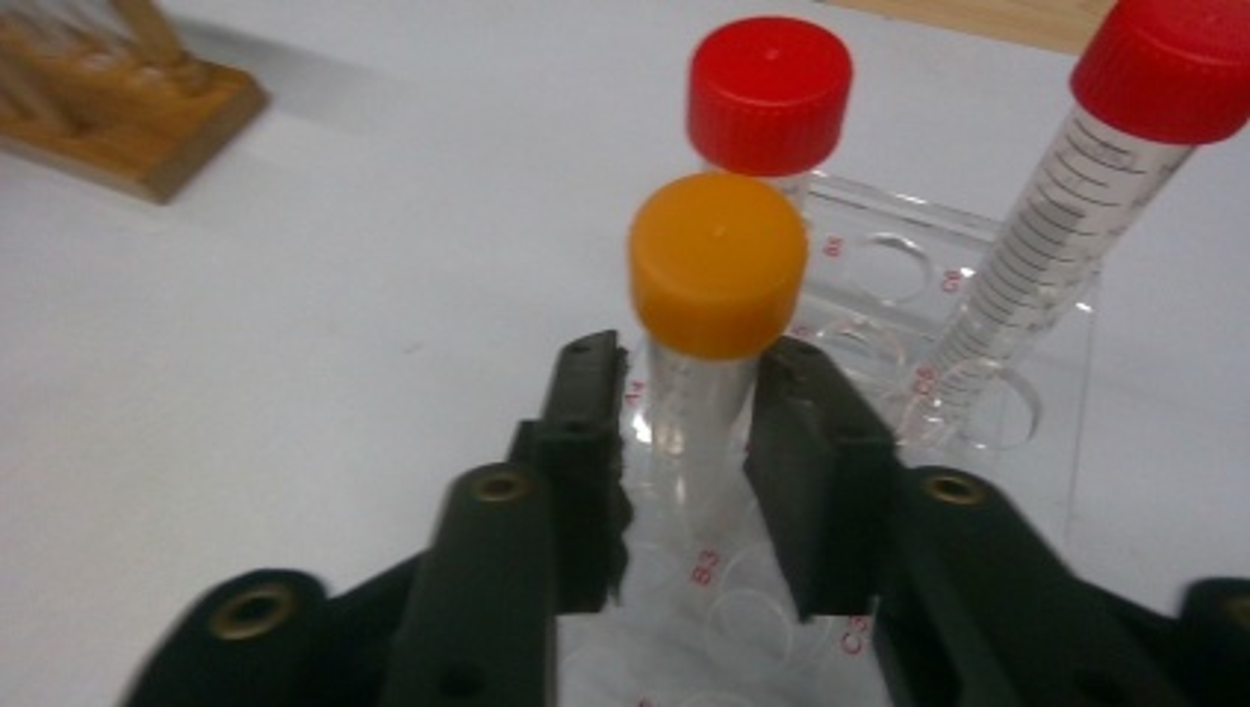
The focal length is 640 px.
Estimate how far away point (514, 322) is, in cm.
21.5
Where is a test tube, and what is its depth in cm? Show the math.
Pixel: (770, 66)
Endpoints: (692, 65), (837, 130)
Span in the image = √((837 - 692)² + (130 - 65)²) = 159 px
Real span ≈ 2.0 cm
Depth = focal length × real span / span in the image = 640 × 2.0 / 159 = 8.1 cm
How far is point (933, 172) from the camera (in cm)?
24.0
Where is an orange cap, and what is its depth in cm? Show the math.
Pixel: (717, 243)
Endpoints: (717, 175), (717, 357)
Span in the image = 357 - 175 = 182 px
Real span ≈ 1.8 cm
Depth = focal length × real span / span in the image = 640 × 1.8 / 182 = 6.3 cm
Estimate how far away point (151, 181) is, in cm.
24.4
